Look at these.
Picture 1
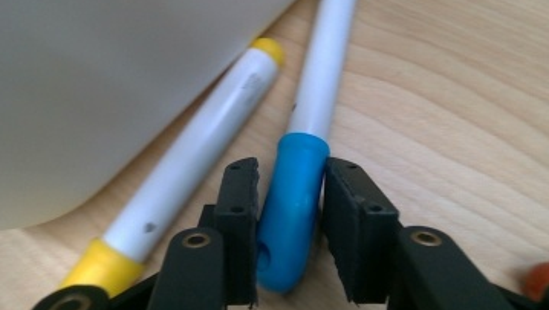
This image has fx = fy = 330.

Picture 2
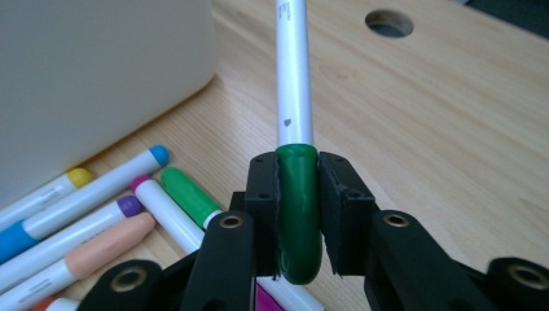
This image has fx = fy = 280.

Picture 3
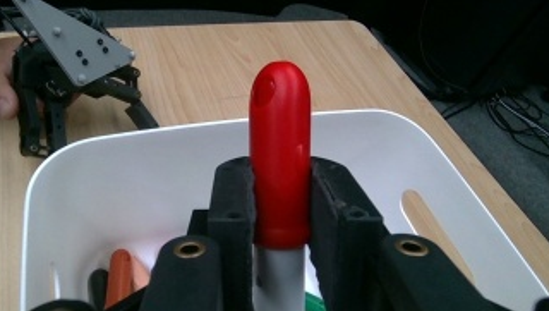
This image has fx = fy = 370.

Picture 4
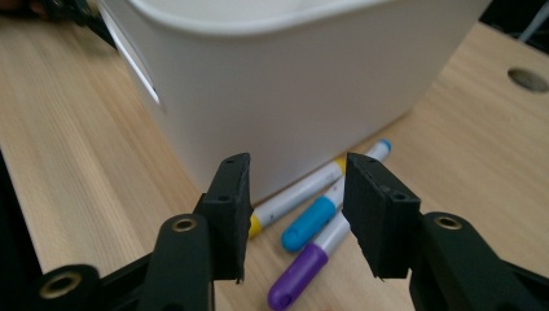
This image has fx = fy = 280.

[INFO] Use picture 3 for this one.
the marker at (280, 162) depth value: 94 millimeters.
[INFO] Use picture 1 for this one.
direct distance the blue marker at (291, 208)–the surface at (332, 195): 11 millimeters.
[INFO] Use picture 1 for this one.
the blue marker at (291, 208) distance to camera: 82 millimeters.
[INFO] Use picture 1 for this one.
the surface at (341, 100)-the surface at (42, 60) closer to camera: The surface at (42, 60).
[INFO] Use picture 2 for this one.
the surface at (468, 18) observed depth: 294 millimeters.
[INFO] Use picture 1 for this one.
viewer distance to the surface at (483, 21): 147 millimeters.
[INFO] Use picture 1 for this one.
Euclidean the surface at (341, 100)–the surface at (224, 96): 46 millimeters.
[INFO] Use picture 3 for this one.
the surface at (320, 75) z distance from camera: 535 millimeters.
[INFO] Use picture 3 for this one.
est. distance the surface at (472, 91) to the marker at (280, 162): 1752 millimeters.
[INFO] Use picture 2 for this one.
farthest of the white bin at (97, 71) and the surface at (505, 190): The surface at (505, 190).
